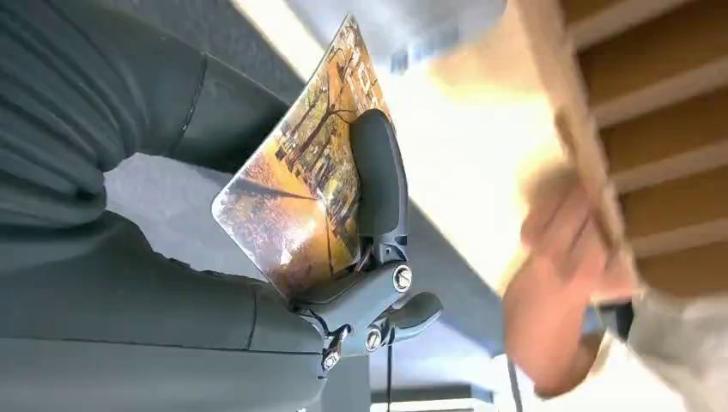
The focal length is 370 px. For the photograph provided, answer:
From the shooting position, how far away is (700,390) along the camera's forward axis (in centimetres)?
47.0

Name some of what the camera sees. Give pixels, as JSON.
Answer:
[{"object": "card", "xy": [301, 197]}]

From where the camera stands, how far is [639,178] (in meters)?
0.121

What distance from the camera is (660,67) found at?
10.8 cm

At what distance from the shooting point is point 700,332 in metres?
0.495

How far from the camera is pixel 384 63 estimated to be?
0.602 ft
